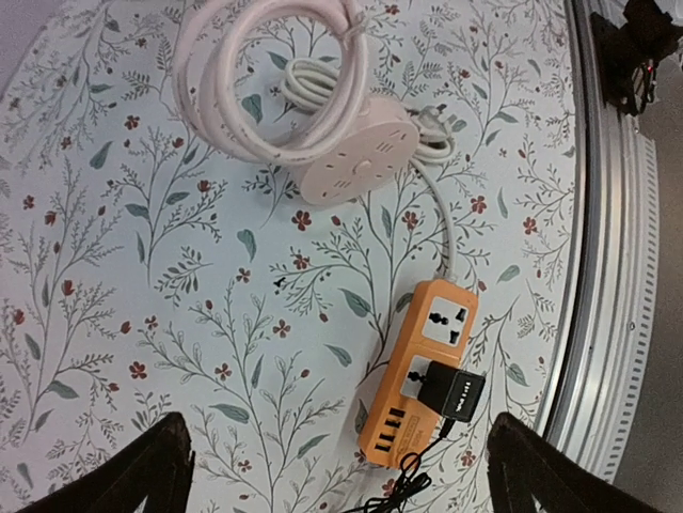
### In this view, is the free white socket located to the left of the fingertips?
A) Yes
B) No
B

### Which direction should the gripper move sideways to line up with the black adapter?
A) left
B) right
B

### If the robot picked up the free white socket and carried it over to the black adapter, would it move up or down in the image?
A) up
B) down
B

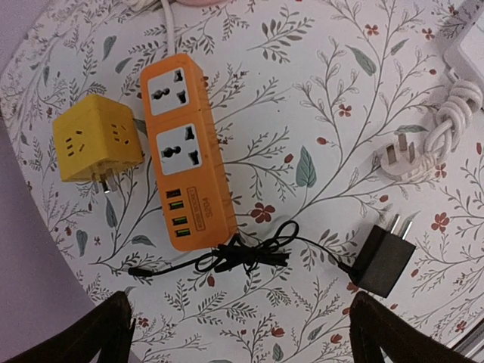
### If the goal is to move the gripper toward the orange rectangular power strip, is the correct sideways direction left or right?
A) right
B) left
B

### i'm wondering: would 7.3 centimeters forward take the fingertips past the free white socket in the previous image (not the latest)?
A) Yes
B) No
B

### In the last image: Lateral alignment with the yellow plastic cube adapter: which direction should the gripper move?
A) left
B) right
A

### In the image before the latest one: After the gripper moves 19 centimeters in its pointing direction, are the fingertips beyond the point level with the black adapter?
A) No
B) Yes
B

